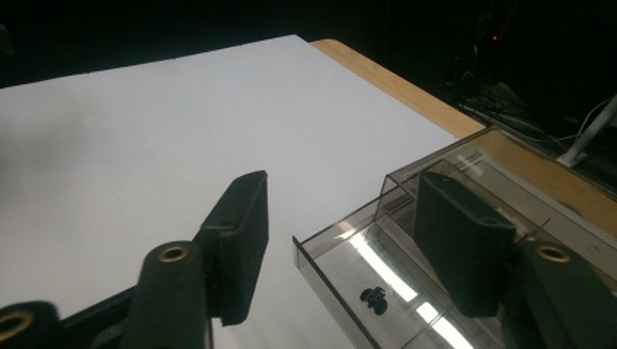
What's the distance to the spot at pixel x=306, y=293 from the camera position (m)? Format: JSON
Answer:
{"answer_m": 0.261}
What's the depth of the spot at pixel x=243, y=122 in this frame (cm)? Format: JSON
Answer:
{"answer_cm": 42.8}
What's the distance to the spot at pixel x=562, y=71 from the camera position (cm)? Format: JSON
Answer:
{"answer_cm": 154.4}
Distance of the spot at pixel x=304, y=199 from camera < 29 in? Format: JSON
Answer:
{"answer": true}
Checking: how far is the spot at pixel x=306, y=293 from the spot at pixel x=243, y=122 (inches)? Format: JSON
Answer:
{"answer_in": 9.9}
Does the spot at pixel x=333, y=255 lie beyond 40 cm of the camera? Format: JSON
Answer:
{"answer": false}
